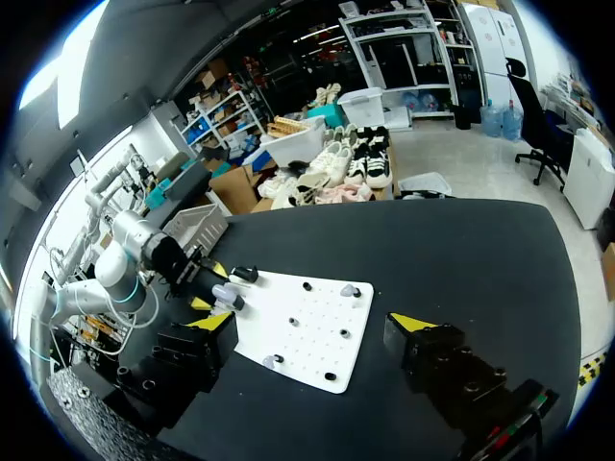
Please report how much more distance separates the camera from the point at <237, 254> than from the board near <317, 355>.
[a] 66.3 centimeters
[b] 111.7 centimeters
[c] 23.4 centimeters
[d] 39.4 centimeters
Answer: c
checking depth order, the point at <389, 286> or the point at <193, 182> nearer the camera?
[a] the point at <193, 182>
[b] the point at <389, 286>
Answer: b
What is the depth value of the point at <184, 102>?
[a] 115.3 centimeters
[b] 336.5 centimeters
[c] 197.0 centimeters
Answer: b
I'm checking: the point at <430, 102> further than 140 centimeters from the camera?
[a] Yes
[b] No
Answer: a
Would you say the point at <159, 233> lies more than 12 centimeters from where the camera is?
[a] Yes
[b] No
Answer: a
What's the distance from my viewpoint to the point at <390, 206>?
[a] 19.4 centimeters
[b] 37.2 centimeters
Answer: b
